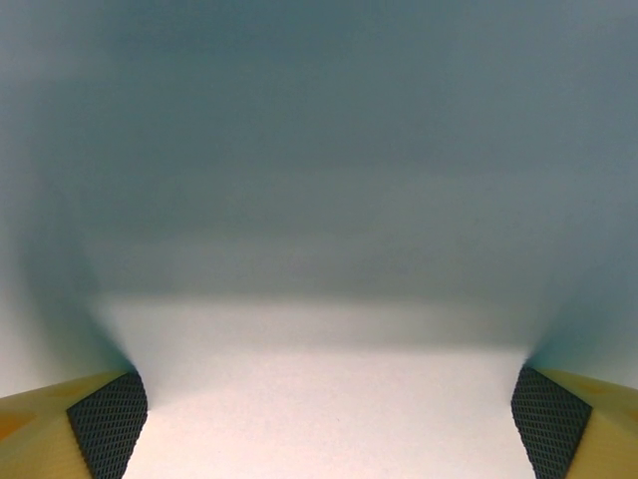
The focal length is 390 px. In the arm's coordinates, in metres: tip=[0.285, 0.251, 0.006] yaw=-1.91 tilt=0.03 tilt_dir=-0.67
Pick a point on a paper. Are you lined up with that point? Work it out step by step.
Paper: at (319, 389)
Going straight down, the gripper lands at: (326, 388)
Offset right in the picture ≈ -0.001 m
Offset up in the picture ≈ 0.001 m
Picture right, in the arm's axes = (cos(yaw), sin(yaw)) = (cos(-1.91), sin(-1.91)) = (-0.333, -0.943)
Picture up, in the arm's axes = (-sin(yaw), cos(yaw)) = (0.943, -0.333)
Move = offset right × picture right + offset up × picture up = -0.001 × (-0.333, -0.943) + 0.001 × (0.943, -0.333) = (0.001, 0.001) m
Goal = tip + move = (0.285, 0.251) + (0.001, 0.001) = (0.286, 0.252) m
Distance to move = √(0.001² + 0.001²) = 0.001 m
Lined up (within 0.02 m)? 0.001 < 0.02, so yes
